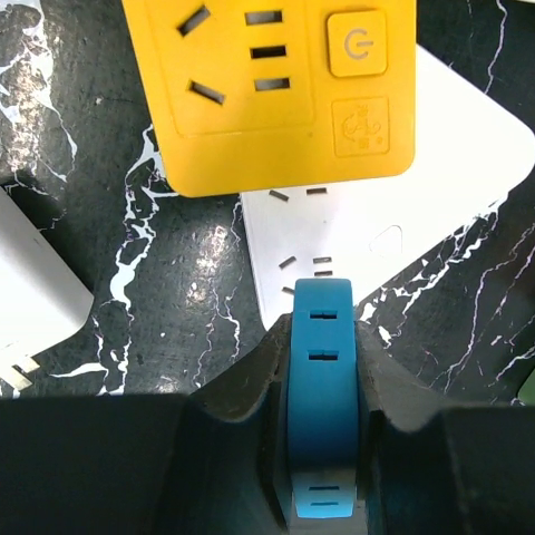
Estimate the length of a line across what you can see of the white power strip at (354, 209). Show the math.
Actual span ≈ 11.6 cm
Edge pixels: (256, 292), (488, 98)
Span in pixels = sqrt((488 - 256)^2 + (292 - 98)^2) = 302 px
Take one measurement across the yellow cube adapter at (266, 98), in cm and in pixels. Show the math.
Actual span ≈ 6.0 cm
Edge pixels: (147, 98), (414, 98)
Span in pixels = 414 - 147 = 267 px
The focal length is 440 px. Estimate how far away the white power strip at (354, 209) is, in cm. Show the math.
Depth = focal length * actual span / span in pixels = 440 * 11.6 / 302 = 16.9 cm
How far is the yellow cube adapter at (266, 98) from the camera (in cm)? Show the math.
Depth = focal length * actual span / span in pixels = 440 * 6.0 / 267 = 9.9 cm
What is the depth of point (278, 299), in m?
0.186
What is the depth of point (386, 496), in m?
0.064
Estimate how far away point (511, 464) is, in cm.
3.1
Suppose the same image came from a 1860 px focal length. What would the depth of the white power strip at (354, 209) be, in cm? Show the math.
Depth = focal length * actual span / span in pixels = 1860 * 11.6 / 302 = 71.4 cm
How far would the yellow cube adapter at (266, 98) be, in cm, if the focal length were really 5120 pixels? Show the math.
Depth = focal length * actual span / span in pixels = 5120 * 6.0 / 267 = 115.1 cm
